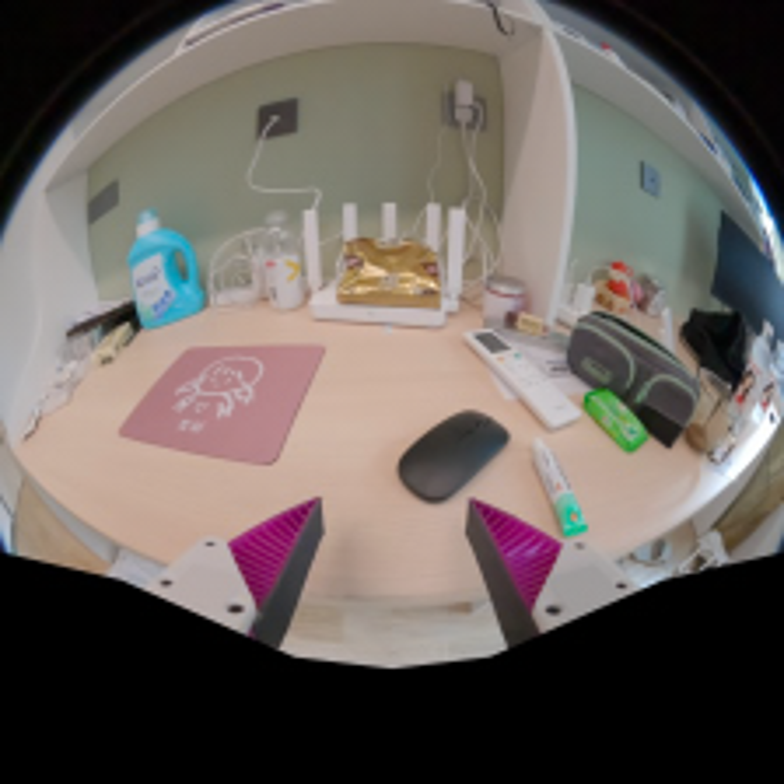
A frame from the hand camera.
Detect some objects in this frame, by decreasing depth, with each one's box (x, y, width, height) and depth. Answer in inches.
- blue detergent bottle: [126, 210, 80, 119], 19.3 in
- clear plastic bottle: [266, 210, 38, 102], 19.1 in
- white router: [304, 203, 162, 126], 18.4 in
- glass jar: [483, 276, 45, 53], 17.4 in
- gold foil package: [336, 238, 105, 70], 16.8 in
- white remote control: [466, 329, 115, 101], 13.6 in
- pink mouse pad: [119, 346, 207, 120], 12.9 in
- green plastic packet: [584, 388, 64, 64], 11.3 in
- black computer mouse: [399, 410, 109, 94], 9.9 in
- white green tube: [532, 438, 56, 98], 7.6 in

